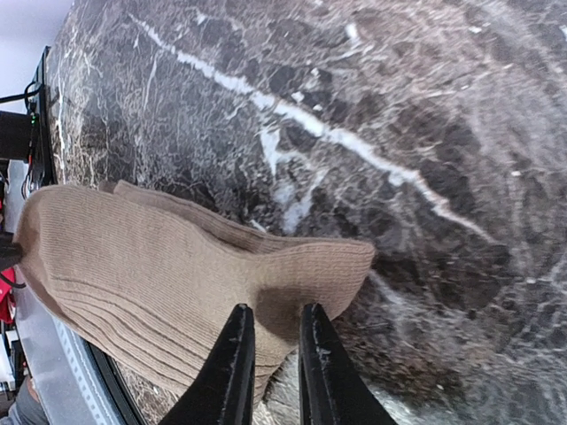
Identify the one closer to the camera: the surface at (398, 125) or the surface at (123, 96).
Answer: the surface at (398, 125)
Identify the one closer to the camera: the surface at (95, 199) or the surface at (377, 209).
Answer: the surface at (377, 209)
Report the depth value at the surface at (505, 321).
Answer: ~7.1 centimetres
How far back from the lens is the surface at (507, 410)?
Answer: ~6.7 centimetres
